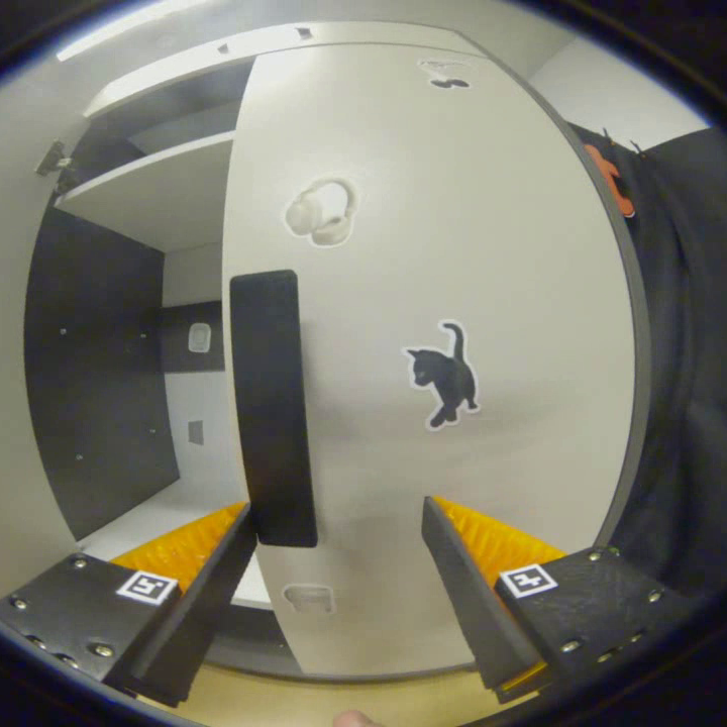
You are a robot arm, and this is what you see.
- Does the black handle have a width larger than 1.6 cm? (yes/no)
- Yes
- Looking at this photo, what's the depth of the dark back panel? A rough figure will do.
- Around 34 cm.
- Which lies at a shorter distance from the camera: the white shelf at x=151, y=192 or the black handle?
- It's the black handle.
